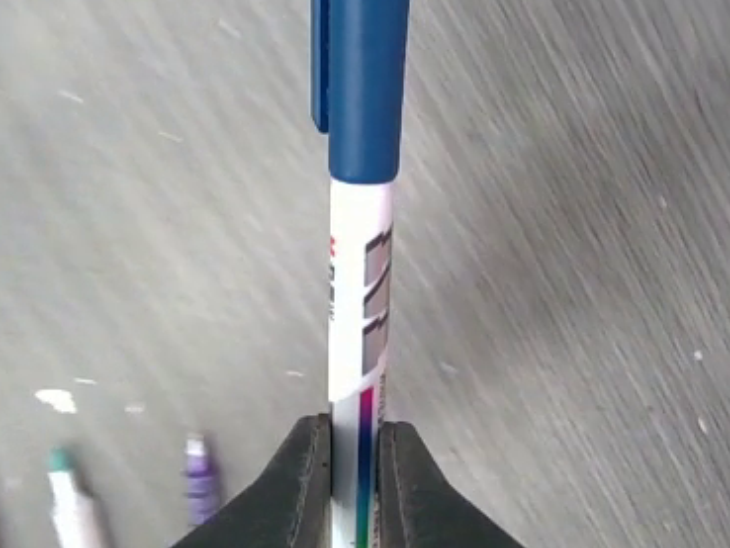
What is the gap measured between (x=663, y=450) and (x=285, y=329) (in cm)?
12.0

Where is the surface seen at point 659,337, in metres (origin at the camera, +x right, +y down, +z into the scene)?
(0.085, 0.018, 0.222)

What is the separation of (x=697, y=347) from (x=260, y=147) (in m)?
0.139

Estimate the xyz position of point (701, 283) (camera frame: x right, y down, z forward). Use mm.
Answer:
(95, 3, 218)

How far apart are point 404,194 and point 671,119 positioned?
75mm

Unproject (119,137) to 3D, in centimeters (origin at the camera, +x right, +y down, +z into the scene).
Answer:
(-7.3, -4.0, 23.6)

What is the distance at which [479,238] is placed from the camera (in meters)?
0.225

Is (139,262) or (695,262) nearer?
(695,262)

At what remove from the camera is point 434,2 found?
217mm

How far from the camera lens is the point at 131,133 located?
0.236 meters

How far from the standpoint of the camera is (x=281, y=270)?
0.774 ft

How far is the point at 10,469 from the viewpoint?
26.3cm

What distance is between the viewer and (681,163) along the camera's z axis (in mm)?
214

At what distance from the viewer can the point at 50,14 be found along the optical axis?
0.765 feet

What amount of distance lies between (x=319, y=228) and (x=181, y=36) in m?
0.067

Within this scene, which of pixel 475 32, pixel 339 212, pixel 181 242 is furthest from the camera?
pixel 181 242

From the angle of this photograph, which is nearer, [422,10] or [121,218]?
[422,10]

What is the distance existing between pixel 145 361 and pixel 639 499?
16.1 centimetres

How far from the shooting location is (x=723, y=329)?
0.720 feet

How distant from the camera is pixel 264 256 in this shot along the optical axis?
23.6cm

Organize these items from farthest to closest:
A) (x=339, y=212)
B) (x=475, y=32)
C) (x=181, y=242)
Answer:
(x=181, y=242) → (x=475, y=32) → (x=339, y=212)

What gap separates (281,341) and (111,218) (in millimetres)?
64
